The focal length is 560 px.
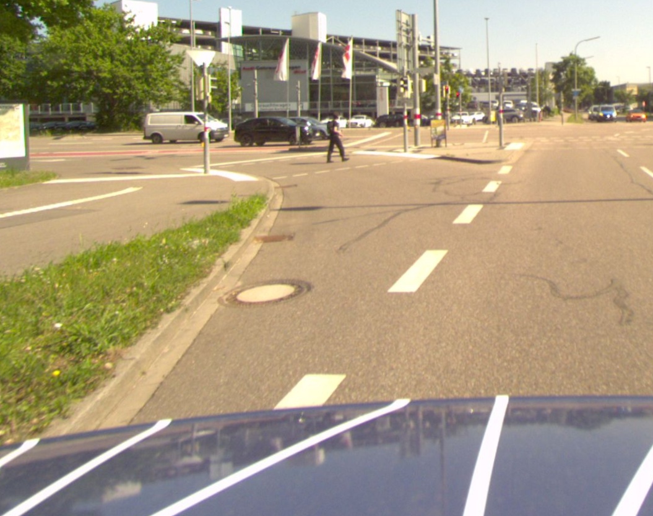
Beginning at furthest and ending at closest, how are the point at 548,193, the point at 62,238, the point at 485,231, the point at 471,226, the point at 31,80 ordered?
1. the point at 31,80
2. the point at 548,193
3. the point at 62,238
4. the point at 471,226
5. the point at 485,231

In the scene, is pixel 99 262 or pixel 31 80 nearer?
pixel 99 262

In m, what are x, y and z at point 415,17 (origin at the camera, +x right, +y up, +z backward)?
(3.82, 10.91, -24.72)

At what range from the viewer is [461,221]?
857 centimetres

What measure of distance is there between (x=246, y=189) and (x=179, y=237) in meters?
6.11

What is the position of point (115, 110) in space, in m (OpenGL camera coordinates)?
(-19.82, 14.88, -62.52)

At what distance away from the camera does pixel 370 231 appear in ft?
28.1

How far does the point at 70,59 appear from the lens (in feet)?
184

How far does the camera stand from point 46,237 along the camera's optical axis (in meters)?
9.50

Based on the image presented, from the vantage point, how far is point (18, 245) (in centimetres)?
896

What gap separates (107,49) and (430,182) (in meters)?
51.7

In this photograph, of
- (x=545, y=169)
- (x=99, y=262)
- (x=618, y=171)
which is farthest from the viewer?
(x=545, y=169)

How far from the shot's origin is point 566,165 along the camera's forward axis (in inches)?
597

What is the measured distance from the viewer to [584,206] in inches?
352

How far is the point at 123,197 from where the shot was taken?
14.0m

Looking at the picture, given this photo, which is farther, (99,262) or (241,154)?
(241,154)

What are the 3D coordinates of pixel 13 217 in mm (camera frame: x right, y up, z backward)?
(-4967, 868, -11662)

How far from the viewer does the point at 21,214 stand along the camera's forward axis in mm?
12006

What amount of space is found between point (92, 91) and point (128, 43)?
6644 mm

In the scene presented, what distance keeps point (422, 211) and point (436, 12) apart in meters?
16.8

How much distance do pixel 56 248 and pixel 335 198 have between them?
500 cm

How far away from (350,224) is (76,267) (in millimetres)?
3547

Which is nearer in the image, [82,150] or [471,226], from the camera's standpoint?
[471,226]
